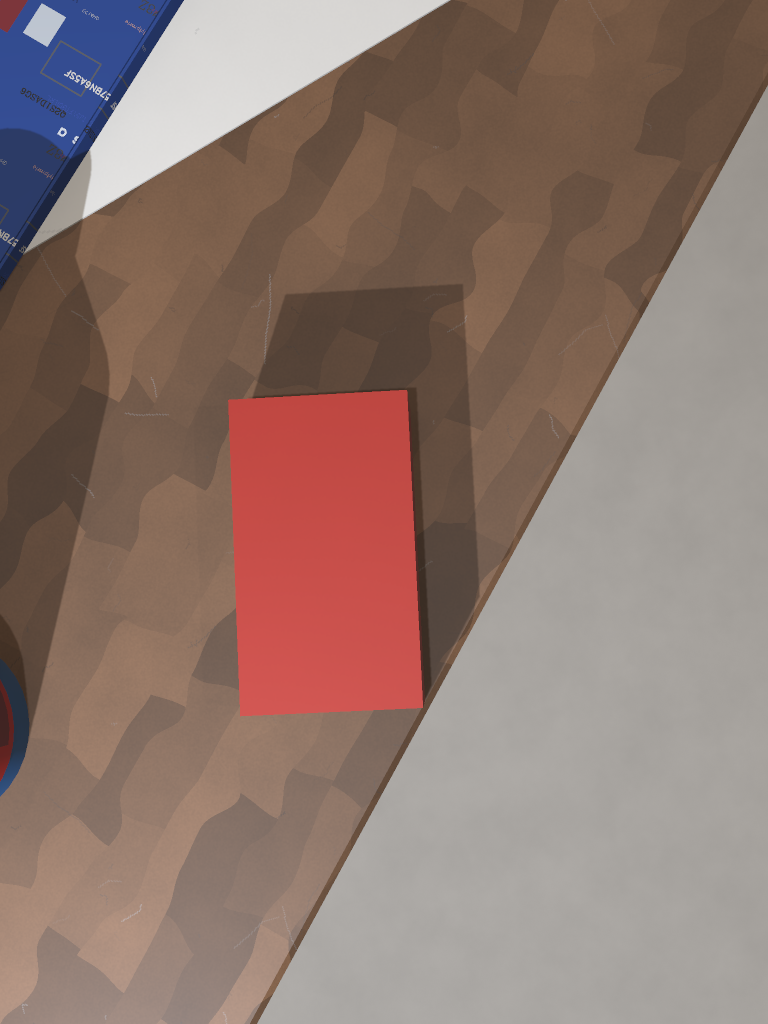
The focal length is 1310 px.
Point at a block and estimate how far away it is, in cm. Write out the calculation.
Location: (325, 553)
Opposite edges: (317, 395), (332, 711)
Apparent size = √((332 − 317)² + (711 − 395)²) = 316 px
True size ≈ 9.1 cm
Distance = focal length × true size ÷ apparent size = 1310 × 9.1 ÷ 316 = 37.7 cm
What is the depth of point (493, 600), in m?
1.326
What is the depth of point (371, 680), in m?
0.374
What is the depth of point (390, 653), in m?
0.374
